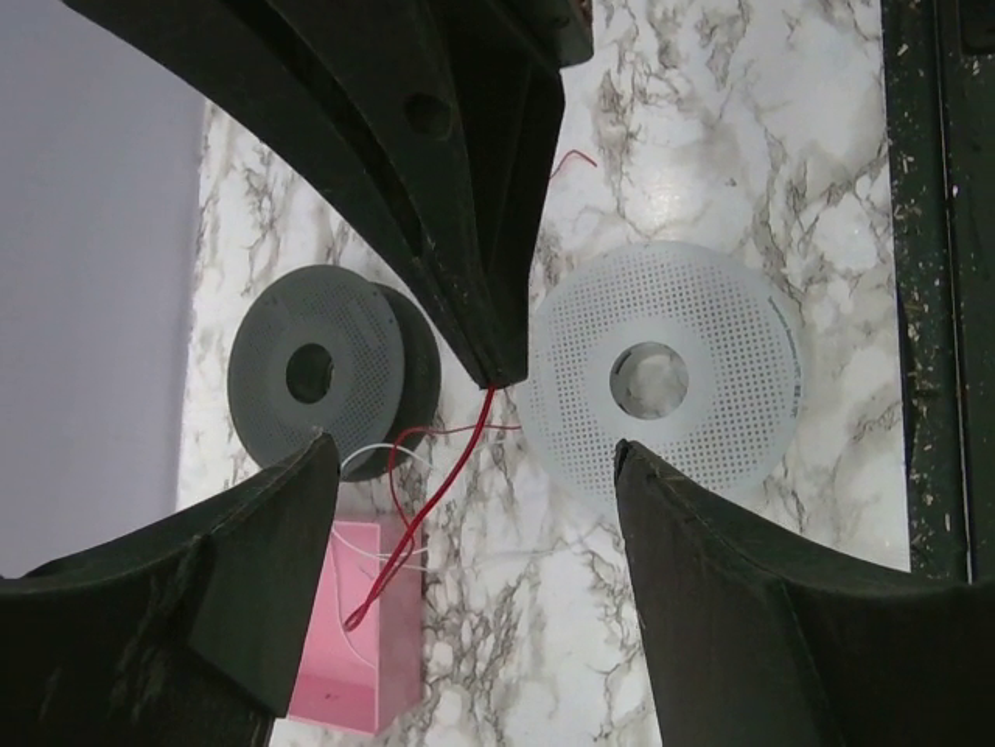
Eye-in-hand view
0.12 m wide hole, the dark grey spool pass or not
True or false?
False.

What is the Euclidean distance between the dark grey spool at pixel (x=319, y=374) and the pink box at pixel (x=400, y=654)?
0.27 m.

Guess how far the pink box is from the lens.
0.52 m.

Tell me how far into the scene the dark grey spool sits, measured from the camera.
0.59 m.

